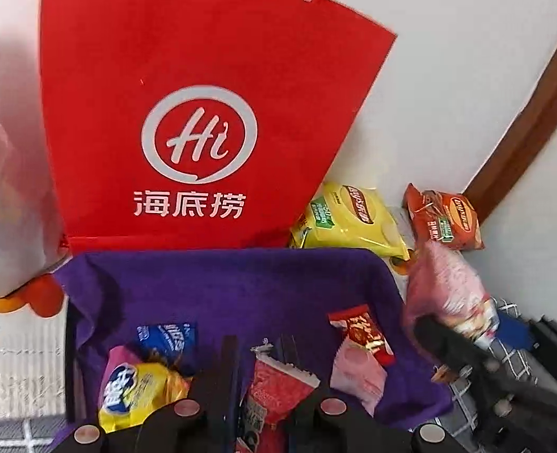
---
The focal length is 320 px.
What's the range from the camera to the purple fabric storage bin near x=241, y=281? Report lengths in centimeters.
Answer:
32.5 centimetres
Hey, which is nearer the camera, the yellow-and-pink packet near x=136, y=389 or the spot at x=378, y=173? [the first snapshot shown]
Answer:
the yellow-and-pink packet near x=136, y=389
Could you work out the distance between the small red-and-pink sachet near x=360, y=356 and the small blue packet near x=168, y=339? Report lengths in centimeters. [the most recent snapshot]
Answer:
17.2 centimetres
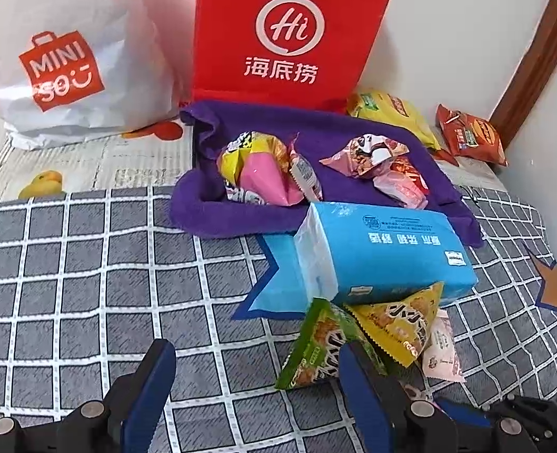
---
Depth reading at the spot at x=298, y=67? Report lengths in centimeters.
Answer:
39.3 centimetres
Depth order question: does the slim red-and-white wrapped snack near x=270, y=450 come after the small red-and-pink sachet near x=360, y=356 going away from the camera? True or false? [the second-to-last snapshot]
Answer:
false
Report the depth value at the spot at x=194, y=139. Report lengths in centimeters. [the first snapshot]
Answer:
22.2 centimetres
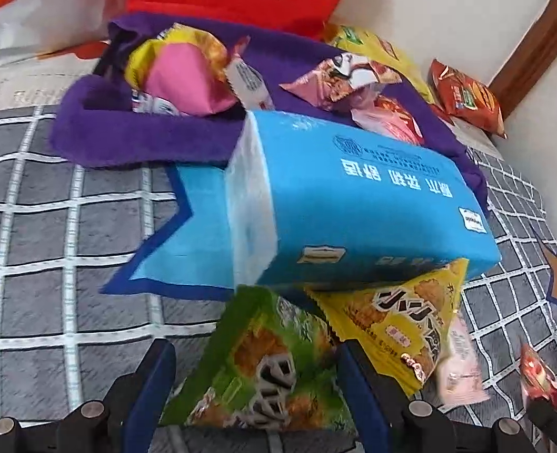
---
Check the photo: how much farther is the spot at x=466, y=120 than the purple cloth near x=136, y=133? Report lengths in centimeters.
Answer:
33.2 centimetres
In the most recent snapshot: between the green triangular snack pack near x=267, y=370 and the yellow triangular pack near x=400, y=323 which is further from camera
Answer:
the yellow triangular pack
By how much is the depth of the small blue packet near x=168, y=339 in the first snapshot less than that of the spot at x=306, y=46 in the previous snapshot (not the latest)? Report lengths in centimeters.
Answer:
12.9 centimetres
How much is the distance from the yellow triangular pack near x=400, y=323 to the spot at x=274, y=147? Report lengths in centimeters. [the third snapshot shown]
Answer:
9.2 centimetres
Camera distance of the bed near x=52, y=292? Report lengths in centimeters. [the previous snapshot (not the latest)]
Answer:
21.7 centimetres
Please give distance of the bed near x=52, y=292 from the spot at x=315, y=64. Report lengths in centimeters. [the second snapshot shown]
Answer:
39.8 centimetres
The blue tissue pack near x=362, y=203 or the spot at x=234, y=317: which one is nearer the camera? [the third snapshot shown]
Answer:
the spot at x=234, y=317
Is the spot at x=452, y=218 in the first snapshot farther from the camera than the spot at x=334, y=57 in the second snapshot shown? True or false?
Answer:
true
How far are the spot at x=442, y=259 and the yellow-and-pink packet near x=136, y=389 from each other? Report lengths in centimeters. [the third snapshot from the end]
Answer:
18.9 centimetres
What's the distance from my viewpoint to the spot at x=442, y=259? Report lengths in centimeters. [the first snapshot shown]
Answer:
15.2 centimetres
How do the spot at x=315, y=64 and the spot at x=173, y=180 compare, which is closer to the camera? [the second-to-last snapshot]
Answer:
the spot at x=173, y=180
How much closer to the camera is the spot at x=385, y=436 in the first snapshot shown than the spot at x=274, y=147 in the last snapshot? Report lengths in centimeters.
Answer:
7.5 centimetres
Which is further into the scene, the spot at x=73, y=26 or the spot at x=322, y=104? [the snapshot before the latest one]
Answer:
the spot at x=322, y=104
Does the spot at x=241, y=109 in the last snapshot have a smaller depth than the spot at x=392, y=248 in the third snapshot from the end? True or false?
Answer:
true
